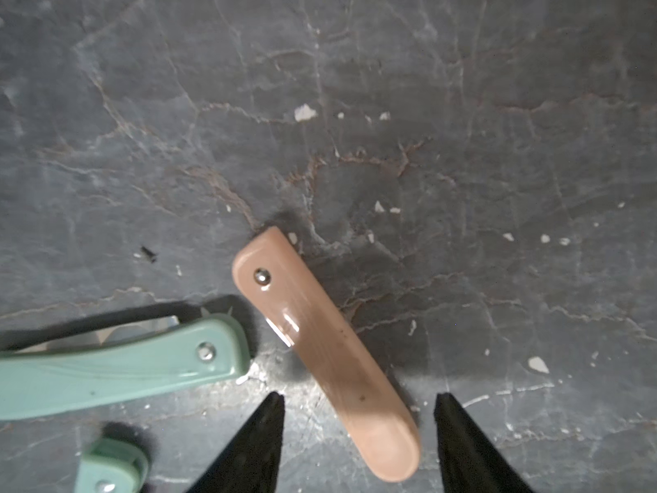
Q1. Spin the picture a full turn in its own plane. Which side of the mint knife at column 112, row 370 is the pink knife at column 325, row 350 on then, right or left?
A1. right

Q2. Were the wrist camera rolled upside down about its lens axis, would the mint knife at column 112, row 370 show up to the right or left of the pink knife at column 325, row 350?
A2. right

